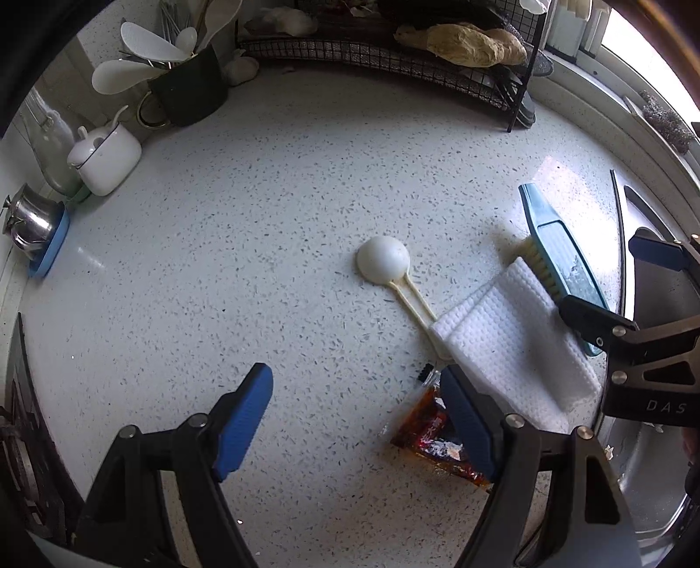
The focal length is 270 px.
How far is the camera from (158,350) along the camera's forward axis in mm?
140

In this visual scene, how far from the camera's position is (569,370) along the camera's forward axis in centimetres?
10.9

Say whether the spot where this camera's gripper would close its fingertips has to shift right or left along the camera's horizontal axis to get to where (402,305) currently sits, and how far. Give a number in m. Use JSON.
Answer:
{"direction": "right", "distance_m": 0.027}

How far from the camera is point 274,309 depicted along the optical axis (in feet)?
0.478

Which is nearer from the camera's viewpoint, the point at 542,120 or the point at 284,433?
the point at 284,433

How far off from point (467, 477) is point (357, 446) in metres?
0.060

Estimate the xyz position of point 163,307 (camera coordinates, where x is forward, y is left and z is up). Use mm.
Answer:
(150, 128, -8)

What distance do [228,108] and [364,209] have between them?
0.231 metres

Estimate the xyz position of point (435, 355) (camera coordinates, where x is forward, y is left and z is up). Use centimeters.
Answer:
(13.3, -4.3, -3.1)

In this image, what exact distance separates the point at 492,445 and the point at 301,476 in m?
0.099

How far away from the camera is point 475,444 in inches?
2.70

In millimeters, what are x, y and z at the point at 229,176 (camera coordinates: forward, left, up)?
(186, 99, 96)

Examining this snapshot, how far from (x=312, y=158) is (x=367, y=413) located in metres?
0.177

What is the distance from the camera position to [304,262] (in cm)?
15.5

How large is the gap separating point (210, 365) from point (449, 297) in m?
0.141

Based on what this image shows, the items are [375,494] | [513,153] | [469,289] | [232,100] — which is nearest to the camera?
[375,494]

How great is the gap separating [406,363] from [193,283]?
14.0cm

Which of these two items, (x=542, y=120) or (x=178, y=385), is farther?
(x=542, y=120)

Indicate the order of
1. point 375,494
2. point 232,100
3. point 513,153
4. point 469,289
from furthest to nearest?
point 232,100 > point 513,153 > point 469,289 > point 375,494

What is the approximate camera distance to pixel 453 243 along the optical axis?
0.504 feet

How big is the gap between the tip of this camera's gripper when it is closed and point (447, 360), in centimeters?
4.9

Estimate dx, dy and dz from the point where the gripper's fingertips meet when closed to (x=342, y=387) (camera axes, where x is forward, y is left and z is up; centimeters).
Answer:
(-0.1, 0.5, -1.1)

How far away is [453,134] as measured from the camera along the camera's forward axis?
0.190 metres

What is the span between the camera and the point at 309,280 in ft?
0.493

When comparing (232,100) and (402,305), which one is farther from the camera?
(232,100)

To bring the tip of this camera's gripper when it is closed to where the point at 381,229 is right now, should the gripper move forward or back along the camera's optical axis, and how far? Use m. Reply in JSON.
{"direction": "forward", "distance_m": 0.029}

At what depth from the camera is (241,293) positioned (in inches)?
5.92
